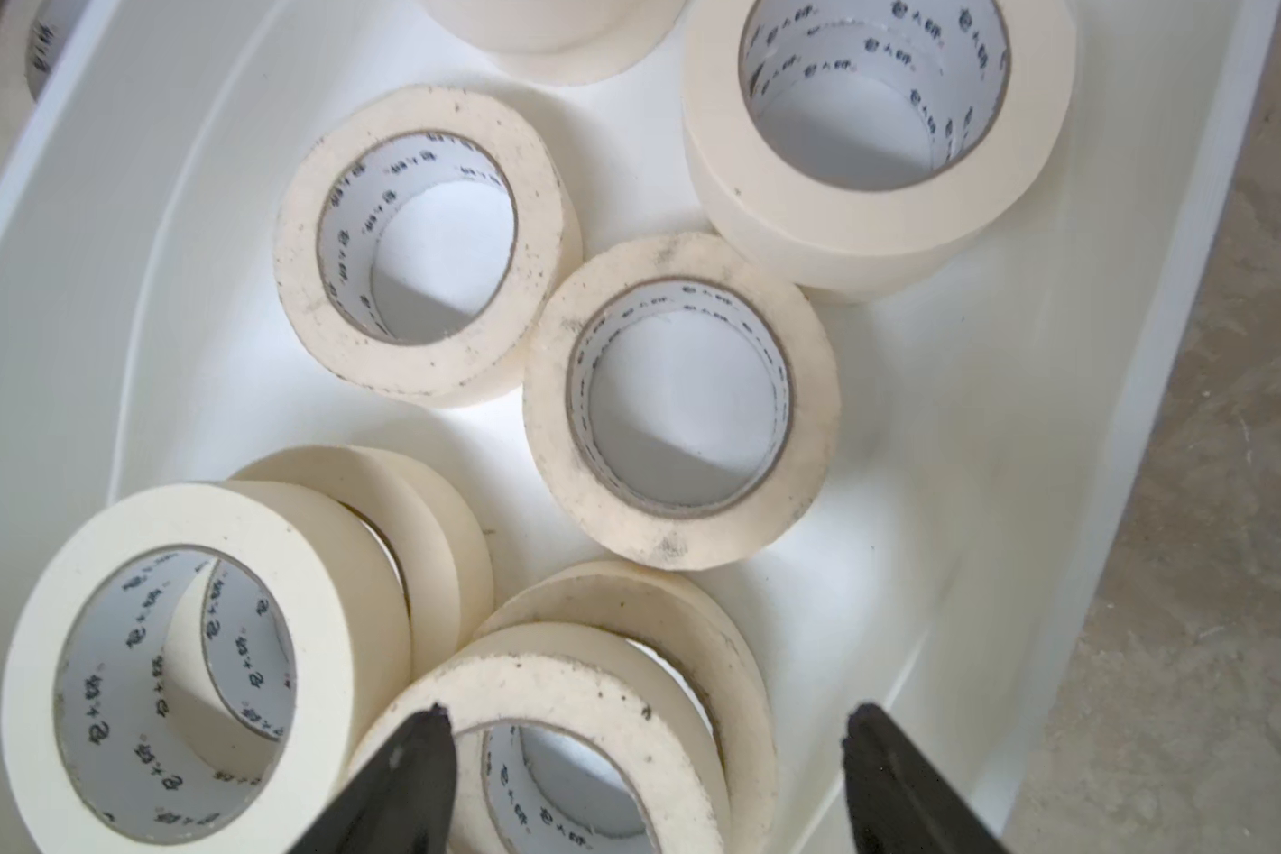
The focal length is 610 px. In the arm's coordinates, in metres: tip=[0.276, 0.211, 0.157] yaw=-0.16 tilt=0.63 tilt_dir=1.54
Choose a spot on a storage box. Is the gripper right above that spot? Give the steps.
Storage box: pixel (59, 279)
Going straight down, the gripper lands at: (672, 615)
Gap right in the picture ≈ -0.209 m
Gap up in the picture ≈ 0.103 m
Picture right, in the arm's axes = (cos(yaw), sin(yaw)) = (cos(-0.16), sin(-0.16)) = (0.987, -0.159)
Picture up, in the arm's axes = (-sin(yaw), cos(yaw)) = (0.159, 0.987)
Move = gap right · picture right + gap up · picture up = -0.209 · (0.987, -0.159) + 0.103 · (0.159, 0.987) = (-0.190, 0.135) m
New position = tip + move = (0.276, 0.211) + (-0.190, 0.135) = (0.086, 0.346) m
Distance to move = √((-0.190)² + 0.135²) = 0.233 m
Lined up (within 0.02 m)? 0.233 ≥ 0.02, so no
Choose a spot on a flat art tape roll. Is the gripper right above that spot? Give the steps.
Flat art tape roll: pixel (585, 682)
Going straight down, the gripper lands at: (672, 615)
Gap right in the picture ≈ -0.022 m
Gap up in the picture ≈ -0.012 m
Picture right, in the arm's axes = (cos(yaw), sin(yaw)) = (cos(-0.16), sin(-0.16)) = (0.987, -0.159)
Picture up, in the arm's axes = (-sin(yaw), cos(yaw)) = (0.159, 0.987)
Move = gap right · picture right + gap up · picture up = -0.022 · (0.987, -0.159) + (-0.012) · (0.159, 0.987) = (-0.024, -0.008) m
New position = tip + move = (0.276, 0.211) + (-0.024, -0.008) = (0.252, 0.203) m
Distance to move = √((-0.024)² + (-0.008)²) = 0.025 m
Lined up (within 0.02 m)? 0.025 ≥ 0.02, so no
